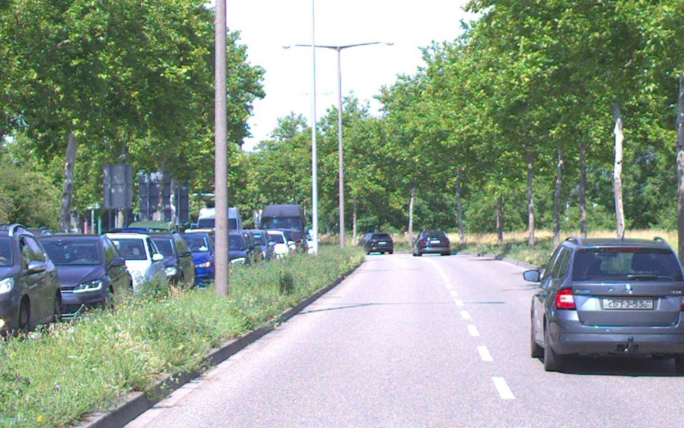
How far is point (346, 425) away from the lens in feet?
54.0

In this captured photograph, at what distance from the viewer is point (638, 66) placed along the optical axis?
176 ft

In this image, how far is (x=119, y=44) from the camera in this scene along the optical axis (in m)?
68.9

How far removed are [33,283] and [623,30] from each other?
28.6 metres

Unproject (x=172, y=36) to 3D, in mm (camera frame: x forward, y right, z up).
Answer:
(63712, -4771, 4975)

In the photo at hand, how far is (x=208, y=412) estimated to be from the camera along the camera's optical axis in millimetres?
17404

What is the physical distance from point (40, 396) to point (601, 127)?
6575 cm

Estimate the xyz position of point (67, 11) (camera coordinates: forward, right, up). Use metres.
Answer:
(64.30, -7.81, 5.73)

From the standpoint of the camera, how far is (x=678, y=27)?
4484cm

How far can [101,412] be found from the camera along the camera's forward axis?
606 inches

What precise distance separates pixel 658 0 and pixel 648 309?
23.7m

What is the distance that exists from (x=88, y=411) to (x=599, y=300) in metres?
8.94

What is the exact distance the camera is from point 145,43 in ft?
209

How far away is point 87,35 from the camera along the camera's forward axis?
212 feet

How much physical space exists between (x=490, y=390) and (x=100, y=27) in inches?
1731

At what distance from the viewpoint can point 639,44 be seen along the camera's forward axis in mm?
53099

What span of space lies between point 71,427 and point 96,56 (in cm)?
6092

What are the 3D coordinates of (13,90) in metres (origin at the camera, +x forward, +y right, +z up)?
(60.73, -8.83, 3.30)
